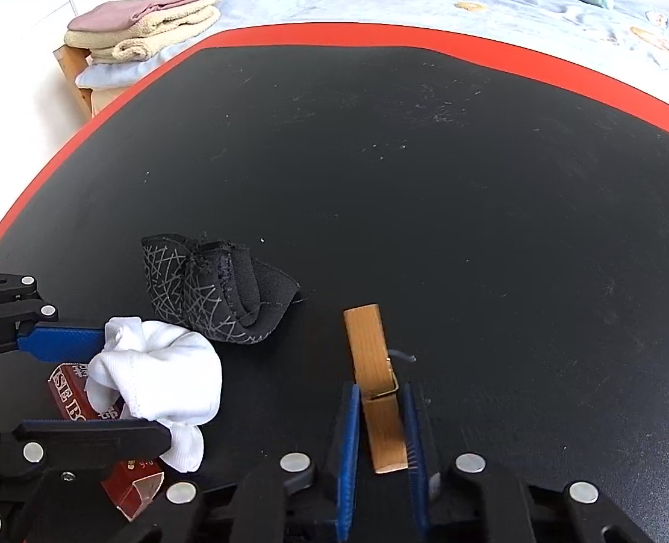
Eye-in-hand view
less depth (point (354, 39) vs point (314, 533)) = point (314, 533)
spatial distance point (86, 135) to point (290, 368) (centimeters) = 36.5
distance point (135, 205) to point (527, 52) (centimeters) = 36.2
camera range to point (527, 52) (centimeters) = 28.0
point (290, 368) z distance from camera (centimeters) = 13.8
